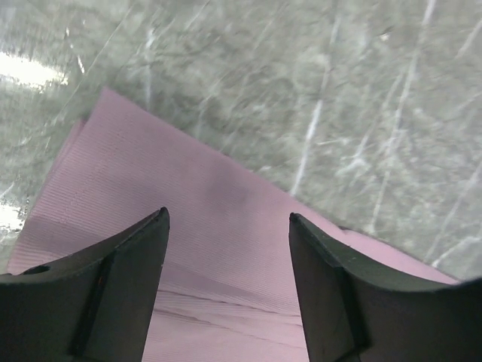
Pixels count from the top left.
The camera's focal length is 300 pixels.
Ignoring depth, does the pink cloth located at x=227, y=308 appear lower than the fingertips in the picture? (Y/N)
Y.
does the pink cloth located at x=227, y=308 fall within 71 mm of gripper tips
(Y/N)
N.
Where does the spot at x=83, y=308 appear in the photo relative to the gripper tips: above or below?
Below.
